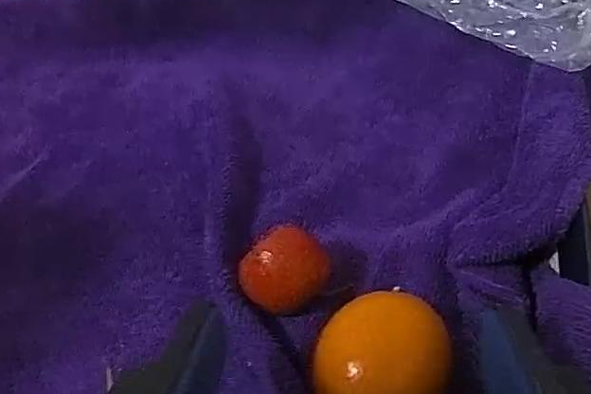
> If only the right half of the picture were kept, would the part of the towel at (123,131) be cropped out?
yes
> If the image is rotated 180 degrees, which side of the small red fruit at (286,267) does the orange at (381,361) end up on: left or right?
left
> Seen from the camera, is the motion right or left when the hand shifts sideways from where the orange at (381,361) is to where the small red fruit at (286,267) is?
left
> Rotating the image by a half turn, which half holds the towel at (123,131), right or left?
right
